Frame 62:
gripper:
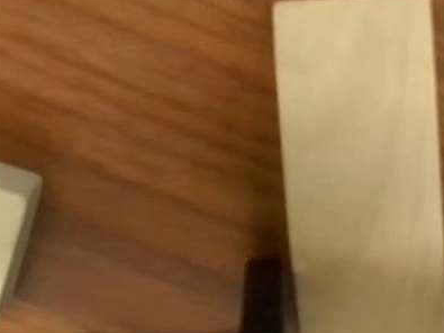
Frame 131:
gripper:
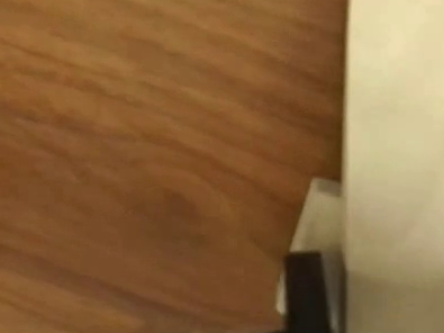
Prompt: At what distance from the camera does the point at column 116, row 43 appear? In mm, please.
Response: 183 mm.

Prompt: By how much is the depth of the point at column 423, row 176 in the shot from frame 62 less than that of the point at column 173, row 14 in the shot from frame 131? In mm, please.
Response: 32 mm.

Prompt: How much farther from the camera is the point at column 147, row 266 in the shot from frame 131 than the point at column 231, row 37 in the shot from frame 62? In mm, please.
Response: 35 mm.

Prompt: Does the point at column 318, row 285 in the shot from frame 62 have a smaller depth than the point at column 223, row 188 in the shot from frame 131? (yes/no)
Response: Yes.

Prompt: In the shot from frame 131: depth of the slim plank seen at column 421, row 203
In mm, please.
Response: 153 mm.

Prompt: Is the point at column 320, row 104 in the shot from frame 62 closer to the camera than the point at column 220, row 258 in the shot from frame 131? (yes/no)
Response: Yes.

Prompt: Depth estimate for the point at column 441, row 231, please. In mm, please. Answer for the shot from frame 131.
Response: 153 mm.

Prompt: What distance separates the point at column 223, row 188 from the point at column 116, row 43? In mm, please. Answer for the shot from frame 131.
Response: 39 mm.

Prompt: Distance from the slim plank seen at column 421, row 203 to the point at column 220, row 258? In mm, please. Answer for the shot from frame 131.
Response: 55 mm.

